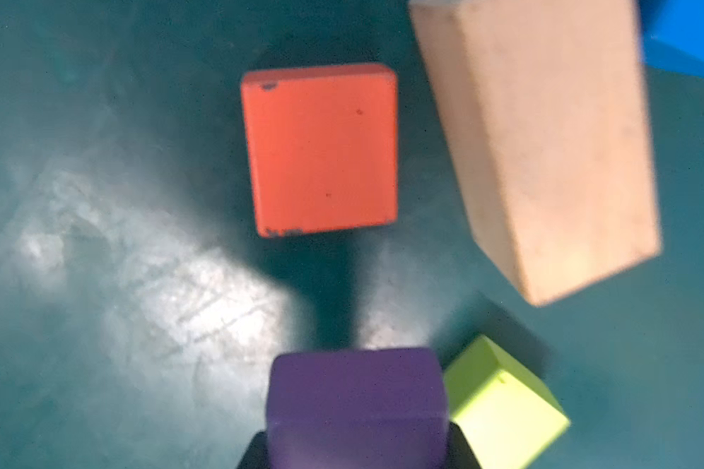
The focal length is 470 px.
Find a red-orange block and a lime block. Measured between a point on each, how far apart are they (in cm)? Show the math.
Red-orange block: at (319, 148), depth ≈ 9.4 cm
Lime block: at (502, 413), depth ≈ 12.4 cm
Offset across the image ≈ 7.8 cm
Depth offset = 12.4 - 9.4 = 3.0 cm
Straight-line distance = sqrt(offset across the image^2 + depth offset^2) = sqrt(7.8^2 + 3.0^2) = 8.4 cm
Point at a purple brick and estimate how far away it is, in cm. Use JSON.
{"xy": [358, 466], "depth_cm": 7.8}
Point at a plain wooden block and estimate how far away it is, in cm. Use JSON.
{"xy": [541, 120], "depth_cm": 8.4}
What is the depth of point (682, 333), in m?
0.145
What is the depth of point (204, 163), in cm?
10.7
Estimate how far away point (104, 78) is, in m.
0.098
